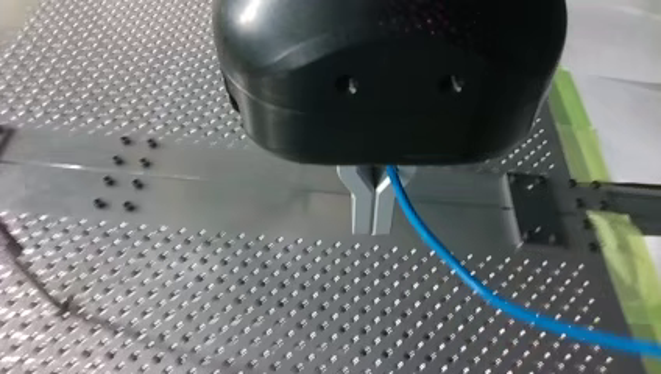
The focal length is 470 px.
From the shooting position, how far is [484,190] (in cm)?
55.4

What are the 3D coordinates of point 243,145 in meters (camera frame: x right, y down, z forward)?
(-0.109, -0.067, 0.563)

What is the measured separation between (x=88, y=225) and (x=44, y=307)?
90 mm

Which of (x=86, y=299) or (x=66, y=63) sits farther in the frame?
(x=66, y=63)

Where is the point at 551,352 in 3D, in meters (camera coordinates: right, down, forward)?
(0.202, 0.142, 0.446)

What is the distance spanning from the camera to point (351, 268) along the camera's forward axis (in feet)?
1.57

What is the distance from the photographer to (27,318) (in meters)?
0.42

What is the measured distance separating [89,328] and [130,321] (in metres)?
0.03

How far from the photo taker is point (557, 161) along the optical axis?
591mm

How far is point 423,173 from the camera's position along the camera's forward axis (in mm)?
561

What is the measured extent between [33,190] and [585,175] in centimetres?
62.8

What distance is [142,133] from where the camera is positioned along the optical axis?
559 millimetres

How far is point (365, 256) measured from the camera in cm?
49.2

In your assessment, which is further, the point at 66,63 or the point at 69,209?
the point at 66,63

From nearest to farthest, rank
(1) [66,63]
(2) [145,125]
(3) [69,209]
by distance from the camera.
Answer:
(3) [69,209]
(2) [145,125]
(1) [66,63]

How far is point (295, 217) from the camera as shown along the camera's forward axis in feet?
1.67

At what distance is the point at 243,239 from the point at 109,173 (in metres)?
0.17

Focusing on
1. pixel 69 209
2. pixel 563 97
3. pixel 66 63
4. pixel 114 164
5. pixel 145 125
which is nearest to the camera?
pixel 69 209

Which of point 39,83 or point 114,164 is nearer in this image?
point 114,164

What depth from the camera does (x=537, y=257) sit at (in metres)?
0.51

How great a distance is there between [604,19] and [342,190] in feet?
1.96

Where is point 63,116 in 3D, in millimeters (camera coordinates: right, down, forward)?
(-324, -102, 565)

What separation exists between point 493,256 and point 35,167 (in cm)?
50.2
